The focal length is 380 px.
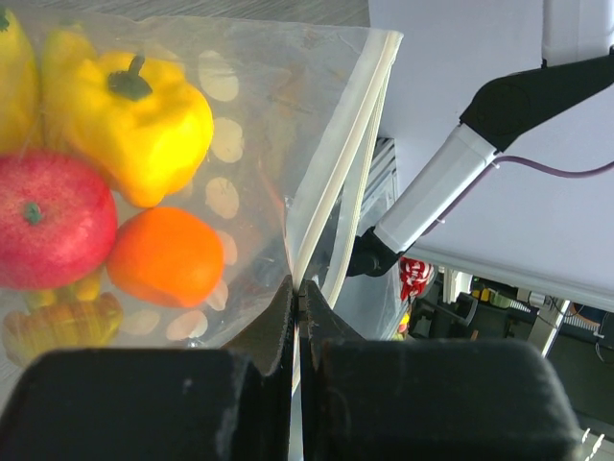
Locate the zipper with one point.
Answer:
(346, 150)

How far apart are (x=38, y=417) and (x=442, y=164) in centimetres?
46.2

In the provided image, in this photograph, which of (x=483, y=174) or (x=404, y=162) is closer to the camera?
(x=483, y=174)

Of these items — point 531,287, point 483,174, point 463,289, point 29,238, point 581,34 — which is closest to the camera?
point 29,238

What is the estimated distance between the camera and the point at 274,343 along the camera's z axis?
0.263 ft

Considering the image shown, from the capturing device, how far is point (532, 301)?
992 millimetres

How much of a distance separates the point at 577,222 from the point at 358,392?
825 millimetres

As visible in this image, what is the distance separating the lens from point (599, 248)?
700 mm

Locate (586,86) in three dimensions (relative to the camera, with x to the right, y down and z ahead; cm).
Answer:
(24.9, -13.0, 33.2)

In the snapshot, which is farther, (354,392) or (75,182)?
(75,182)

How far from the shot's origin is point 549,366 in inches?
1.34

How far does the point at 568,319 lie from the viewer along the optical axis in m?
0.971

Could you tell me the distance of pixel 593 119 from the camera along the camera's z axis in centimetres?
57.8

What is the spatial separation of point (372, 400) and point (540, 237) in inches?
33.60

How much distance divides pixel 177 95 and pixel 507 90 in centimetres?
32.1

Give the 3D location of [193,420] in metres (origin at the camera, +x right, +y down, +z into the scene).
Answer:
(-0.009, 0.015, 0.030)

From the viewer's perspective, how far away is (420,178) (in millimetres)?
472

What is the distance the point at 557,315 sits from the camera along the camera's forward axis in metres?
0.943
